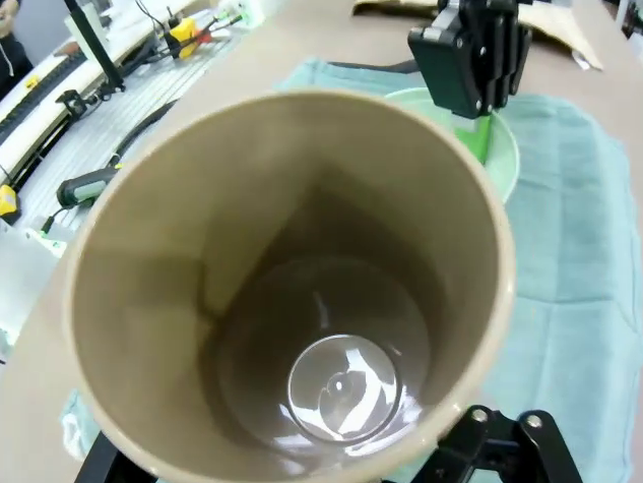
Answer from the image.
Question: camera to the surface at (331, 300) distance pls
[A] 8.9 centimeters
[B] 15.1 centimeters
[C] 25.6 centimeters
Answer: B

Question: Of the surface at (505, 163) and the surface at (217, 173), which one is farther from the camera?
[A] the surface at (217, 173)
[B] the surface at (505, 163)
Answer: B

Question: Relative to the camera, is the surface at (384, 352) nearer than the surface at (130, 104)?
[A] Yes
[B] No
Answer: A

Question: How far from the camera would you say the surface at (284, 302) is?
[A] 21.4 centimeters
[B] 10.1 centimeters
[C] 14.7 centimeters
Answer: C

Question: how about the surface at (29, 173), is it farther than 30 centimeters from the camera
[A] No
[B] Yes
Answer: B

